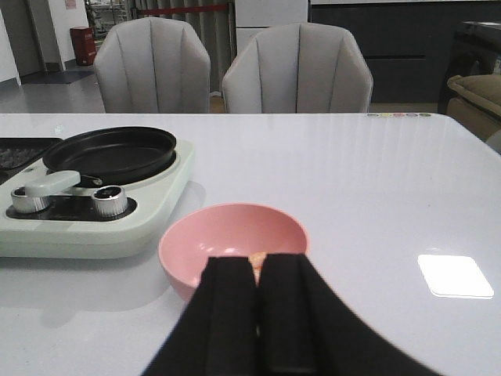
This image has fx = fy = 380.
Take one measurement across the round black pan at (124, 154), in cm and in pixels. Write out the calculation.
True size: about 15.4 cm
Edges: (45, 164), (173, 150)
Apparent size = sqrt((173 - 45)^2 + (164 - 150)^2) = 129 px
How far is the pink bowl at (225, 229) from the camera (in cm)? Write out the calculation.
True size: about 12.9 cm
Edges: (164, 266), (289, 216)
Apparent size = sqrt((289 - 164)^2 + (266 - 216)^2) = 135 px
Distance = focal length * true size / apparent size = 380 * 12.9 / 135 = 36.3 cm
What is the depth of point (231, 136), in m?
0.765
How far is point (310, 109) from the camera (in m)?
1.317
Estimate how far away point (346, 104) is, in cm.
122.5
